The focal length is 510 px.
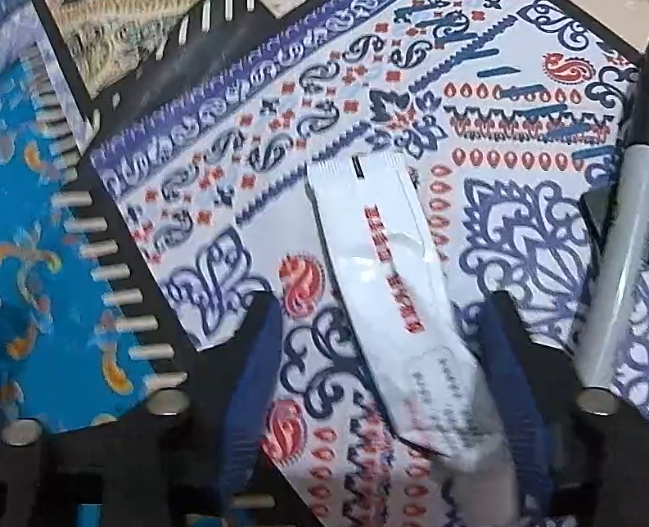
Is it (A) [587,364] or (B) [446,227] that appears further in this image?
(B) [446,227]

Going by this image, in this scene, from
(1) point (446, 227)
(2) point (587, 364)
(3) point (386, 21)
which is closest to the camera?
(2) point (587, 364)

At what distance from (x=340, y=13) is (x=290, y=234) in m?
0.08

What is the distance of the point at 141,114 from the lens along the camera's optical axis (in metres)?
0.16

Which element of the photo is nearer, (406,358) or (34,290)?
(406,358)

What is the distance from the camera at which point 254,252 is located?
13.8 cm

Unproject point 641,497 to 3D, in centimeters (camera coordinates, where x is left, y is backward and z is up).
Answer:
(-4.2, -5.5, -3.5)

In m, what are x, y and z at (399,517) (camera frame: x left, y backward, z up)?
(-0.016, -0.110, -0.062)

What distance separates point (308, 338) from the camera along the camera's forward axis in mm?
128

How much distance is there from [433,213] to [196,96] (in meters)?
0.09

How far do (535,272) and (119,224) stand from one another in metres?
0.12

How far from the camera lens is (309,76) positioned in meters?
0.15

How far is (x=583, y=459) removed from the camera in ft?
0.22

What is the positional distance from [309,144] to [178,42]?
0.243 feet

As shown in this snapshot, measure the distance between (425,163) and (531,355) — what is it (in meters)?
0.07

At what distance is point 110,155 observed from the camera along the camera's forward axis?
0.16 m

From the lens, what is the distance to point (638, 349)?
0.355ft

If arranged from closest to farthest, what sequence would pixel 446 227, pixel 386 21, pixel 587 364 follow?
pixel 587 364 → pixel 446 227 → pixel 386 21

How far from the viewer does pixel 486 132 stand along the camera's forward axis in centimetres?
13.5

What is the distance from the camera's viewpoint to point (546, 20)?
14.3 cm

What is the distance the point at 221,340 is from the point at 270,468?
0.04 m

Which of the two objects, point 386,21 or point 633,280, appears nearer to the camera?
point 633,280

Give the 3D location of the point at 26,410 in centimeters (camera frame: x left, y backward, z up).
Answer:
(9.6, -13.9, -5.1)
